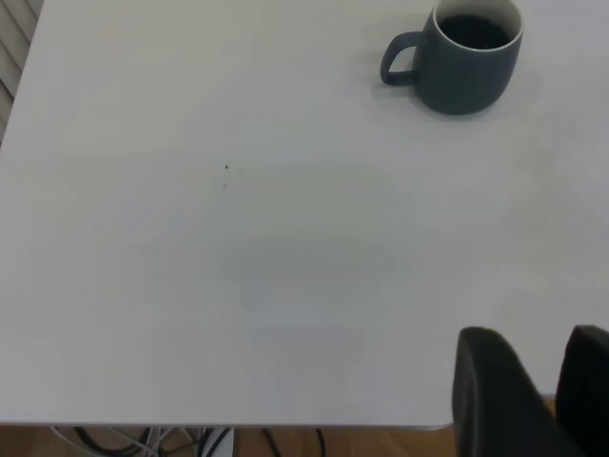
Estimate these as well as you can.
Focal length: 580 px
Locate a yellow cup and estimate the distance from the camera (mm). Yellow cup not found
Does this frame include the cup? Yes
Are the camera and pixel (x=353, y=367) less than 200 millimeters apart? No
